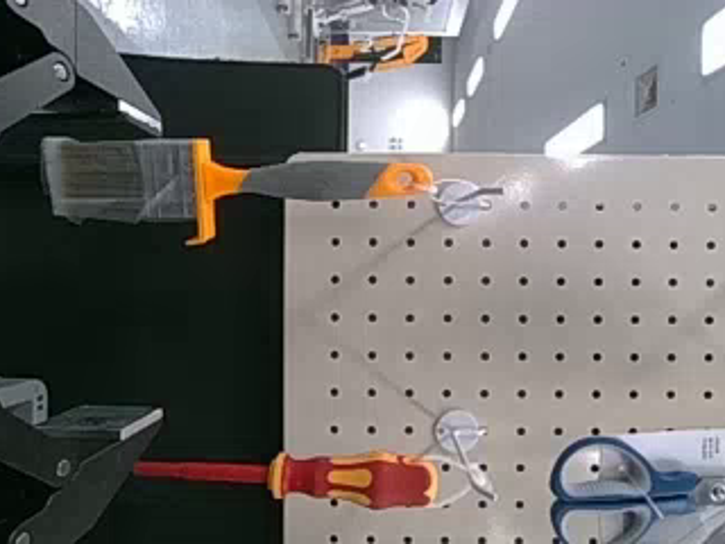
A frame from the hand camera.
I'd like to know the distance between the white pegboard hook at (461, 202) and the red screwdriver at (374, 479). 8.1 in
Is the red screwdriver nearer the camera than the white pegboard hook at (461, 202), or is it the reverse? the red screwdriver
